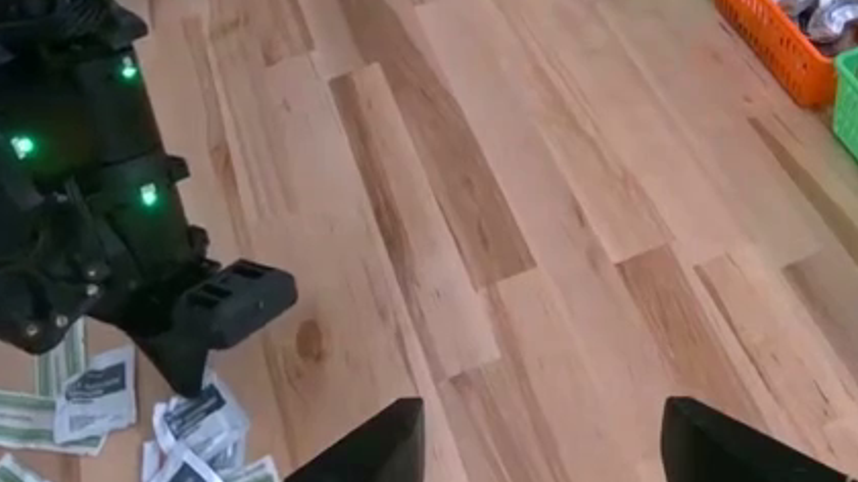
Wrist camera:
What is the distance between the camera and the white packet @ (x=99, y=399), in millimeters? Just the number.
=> 415
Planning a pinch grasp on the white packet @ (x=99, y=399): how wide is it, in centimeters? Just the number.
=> 4.4
